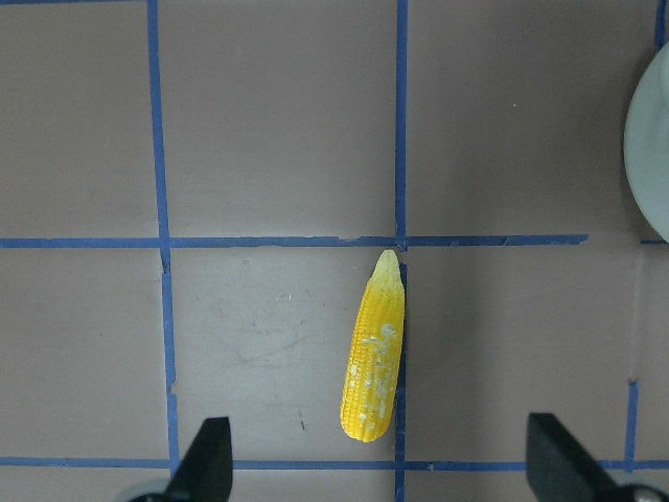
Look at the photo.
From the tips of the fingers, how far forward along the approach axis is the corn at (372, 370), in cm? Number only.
28.7
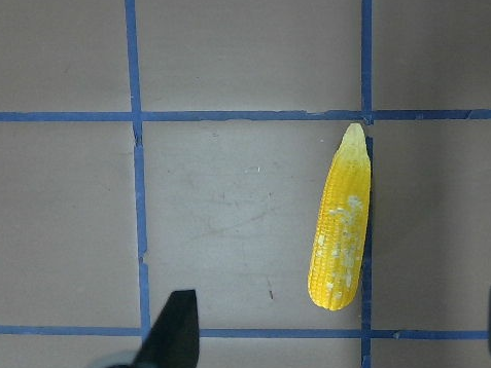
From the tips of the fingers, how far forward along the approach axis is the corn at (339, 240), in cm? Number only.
29.2
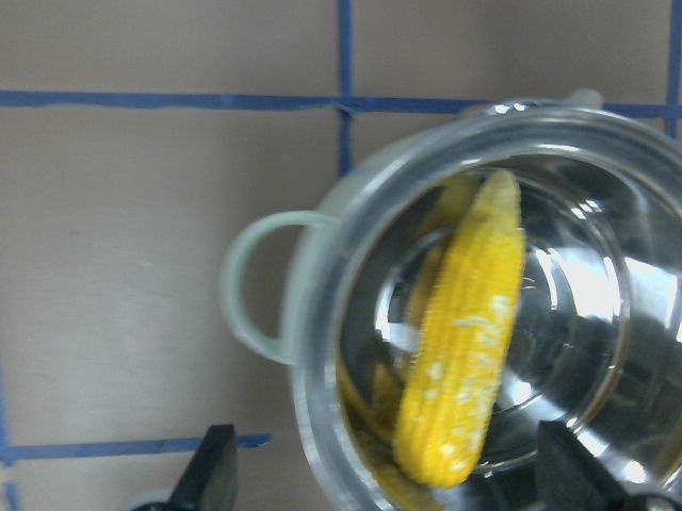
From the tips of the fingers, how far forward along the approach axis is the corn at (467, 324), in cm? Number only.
10.6
